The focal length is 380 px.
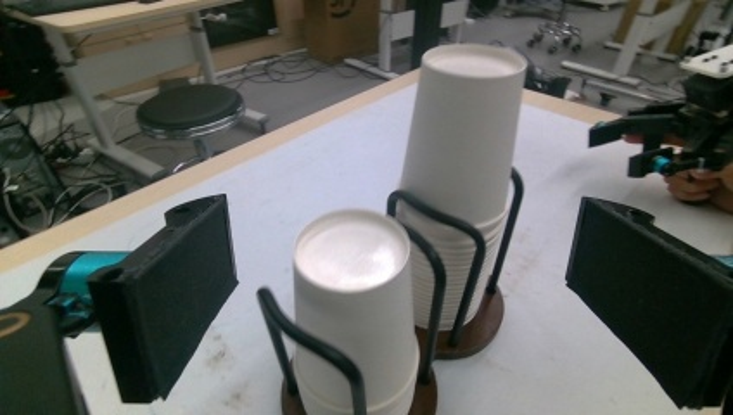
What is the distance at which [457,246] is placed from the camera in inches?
9.34

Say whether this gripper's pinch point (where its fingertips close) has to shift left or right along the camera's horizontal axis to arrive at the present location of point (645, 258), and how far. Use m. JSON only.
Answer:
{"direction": "right", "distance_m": 0.048}

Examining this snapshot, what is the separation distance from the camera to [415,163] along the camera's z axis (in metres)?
0.224

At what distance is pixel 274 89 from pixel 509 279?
7.166ft

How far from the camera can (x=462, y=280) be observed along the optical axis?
0.256 metres

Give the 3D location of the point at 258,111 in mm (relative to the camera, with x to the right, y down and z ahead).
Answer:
(-581, -515, 2010)

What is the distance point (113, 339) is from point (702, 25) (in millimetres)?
3376

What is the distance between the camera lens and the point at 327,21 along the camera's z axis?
7.807 ft

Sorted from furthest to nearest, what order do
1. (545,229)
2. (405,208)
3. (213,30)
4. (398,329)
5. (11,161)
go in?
(213,30), (11,161), (545,229), (405,208), (398,329)

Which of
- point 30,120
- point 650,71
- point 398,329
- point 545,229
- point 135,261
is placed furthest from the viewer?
point 650,71

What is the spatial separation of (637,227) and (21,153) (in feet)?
5.461

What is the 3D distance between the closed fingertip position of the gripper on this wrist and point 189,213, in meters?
0.058

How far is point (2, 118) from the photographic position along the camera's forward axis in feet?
3.864

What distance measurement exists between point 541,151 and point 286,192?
35.7 cm

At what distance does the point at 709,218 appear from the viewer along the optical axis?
41.7 centimetres

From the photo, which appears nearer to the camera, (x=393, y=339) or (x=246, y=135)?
(x=393, y=339)

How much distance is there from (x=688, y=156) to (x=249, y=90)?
2.227 m

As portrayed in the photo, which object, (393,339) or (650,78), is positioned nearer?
(393,339)

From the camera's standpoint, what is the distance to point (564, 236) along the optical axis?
1.293 ft

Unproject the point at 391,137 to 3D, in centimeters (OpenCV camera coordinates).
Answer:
(3.7, -10.4, 55.7)

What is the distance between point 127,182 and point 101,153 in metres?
0.230

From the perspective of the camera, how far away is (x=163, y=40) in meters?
1.546

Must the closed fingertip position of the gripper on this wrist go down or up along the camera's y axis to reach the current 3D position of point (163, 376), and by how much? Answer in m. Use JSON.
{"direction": "down", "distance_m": 0.023}

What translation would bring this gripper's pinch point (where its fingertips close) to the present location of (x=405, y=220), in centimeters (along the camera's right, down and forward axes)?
(1.6, 0.1, 13.6)

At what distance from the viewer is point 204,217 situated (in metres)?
0.083

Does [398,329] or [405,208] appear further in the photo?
[405,208]

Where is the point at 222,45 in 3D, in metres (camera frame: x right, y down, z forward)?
(-0.897, -1.003, 2.315)
